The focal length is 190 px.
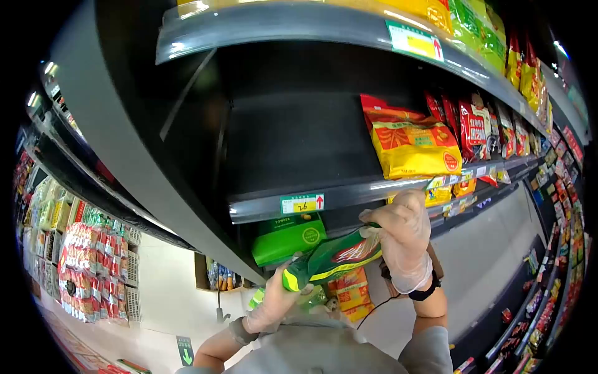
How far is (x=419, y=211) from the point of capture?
6.89 inches

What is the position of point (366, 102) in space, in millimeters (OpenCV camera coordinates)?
(199, -280, 554)

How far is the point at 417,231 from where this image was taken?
0.524ft

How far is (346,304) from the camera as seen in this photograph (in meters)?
1.138

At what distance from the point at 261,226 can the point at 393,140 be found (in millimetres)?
460

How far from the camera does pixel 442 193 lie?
2.329 feet

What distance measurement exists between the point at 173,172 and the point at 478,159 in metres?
0.990

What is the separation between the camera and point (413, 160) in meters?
0.377

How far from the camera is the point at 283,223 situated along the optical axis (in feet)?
1.929

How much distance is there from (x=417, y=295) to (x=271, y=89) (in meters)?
0.628

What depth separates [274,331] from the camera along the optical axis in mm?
322

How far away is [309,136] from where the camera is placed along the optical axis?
489 millimetres

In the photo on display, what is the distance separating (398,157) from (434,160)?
98 mm

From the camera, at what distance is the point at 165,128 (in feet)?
0.816

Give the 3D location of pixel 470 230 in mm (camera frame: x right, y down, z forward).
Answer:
(1595, 405, 1294)

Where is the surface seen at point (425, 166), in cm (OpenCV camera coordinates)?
(27.3, -5.1, 37.0)
